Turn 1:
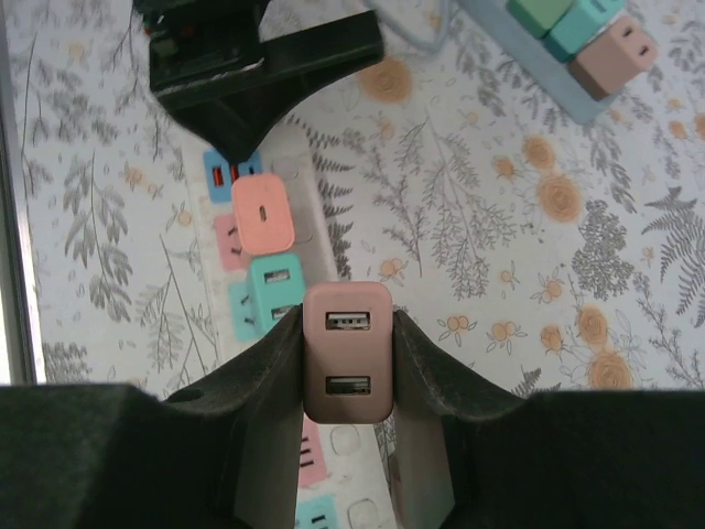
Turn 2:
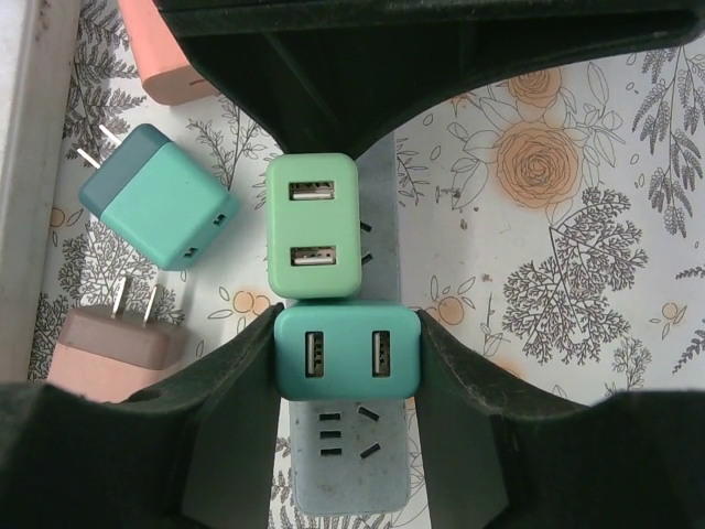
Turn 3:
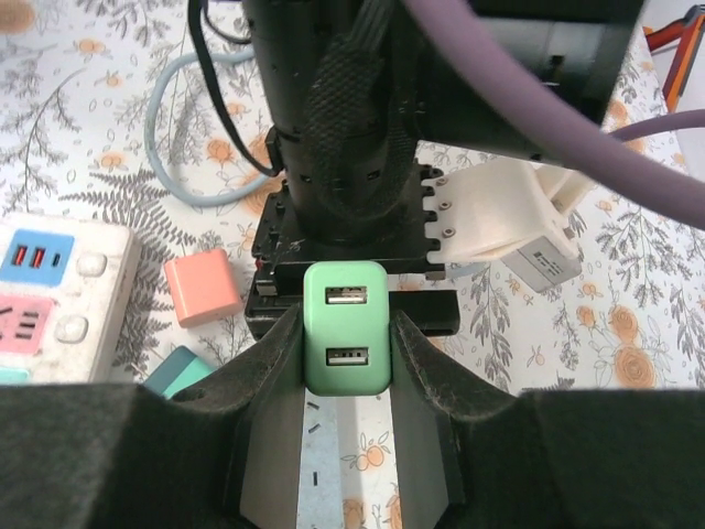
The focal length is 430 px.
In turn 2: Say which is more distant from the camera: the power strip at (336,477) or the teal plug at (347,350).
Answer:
power strip
